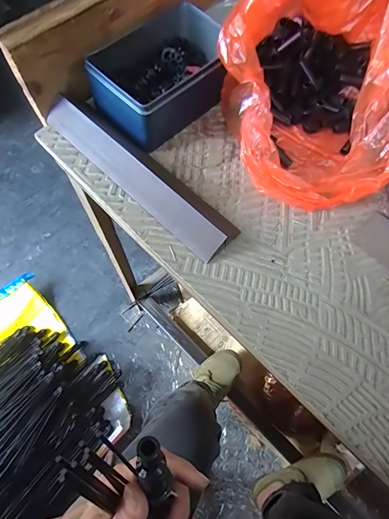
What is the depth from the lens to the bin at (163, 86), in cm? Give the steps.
Edge pixels: (95, 104), (221, 26)
True span across the line of sight ≈ 15.8 cm
Apparent span = sqrt((221 - 95)^2 + (104 - 26)^2) = 148 px
Focal length ≈ 340 px
Distance from the camera = focal length * true span / apparent span = 340 * 15.8 / 148 = 36.3 cm
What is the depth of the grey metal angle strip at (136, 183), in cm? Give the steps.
Edge pixels: (57, 98), (221, 246)
True span across the line of sight ≈ 22.4 cm
Apparent span = sqrt((221 - 57)^2 + (246 - 98)^2) = 221 px
Distance from the camera = focal length * true span / apparent span = 340 * 22.4 / 221 = 34.5 cm
